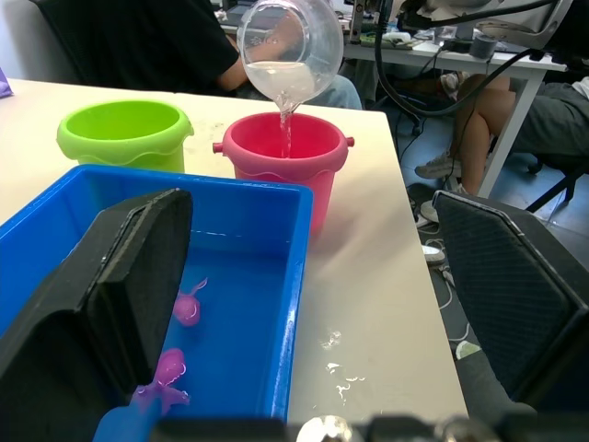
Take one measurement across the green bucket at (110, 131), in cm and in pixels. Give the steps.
Actual span ≈ 10.9 cm
Endpoints: (58, 127), (185, 138)
Span in pixels = √((185 - 58)² + (138 - 127)²) = 127 px
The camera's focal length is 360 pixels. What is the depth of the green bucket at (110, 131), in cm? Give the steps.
Depth = focal length × actual span / span in pixels = 360 × 10.9 / 127 = 30.9 cm
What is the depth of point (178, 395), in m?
0.193
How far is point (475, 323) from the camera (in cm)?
8.0
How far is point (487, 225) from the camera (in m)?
0.075
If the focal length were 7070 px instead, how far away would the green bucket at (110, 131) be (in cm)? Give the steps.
Depth = focal length × actual span / span in pixels = 7070 × 10.9 / 127 = 606.8 cm
